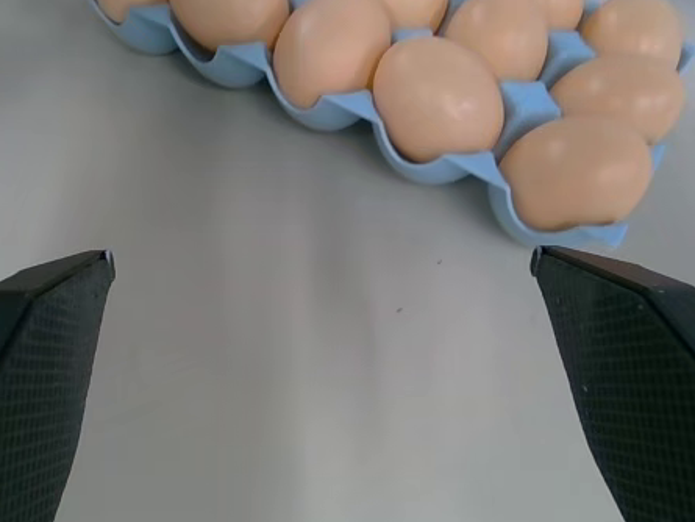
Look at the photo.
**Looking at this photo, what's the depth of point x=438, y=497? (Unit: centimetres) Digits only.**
16.7

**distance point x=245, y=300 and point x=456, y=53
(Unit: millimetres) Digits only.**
113

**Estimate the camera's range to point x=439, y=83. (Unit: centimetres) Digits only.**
20.8

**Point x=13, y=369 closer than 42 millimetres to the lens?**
nope

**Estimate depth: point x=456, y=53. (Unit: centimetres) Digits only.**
21.5

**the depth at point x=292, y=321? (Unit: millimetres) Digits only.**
196

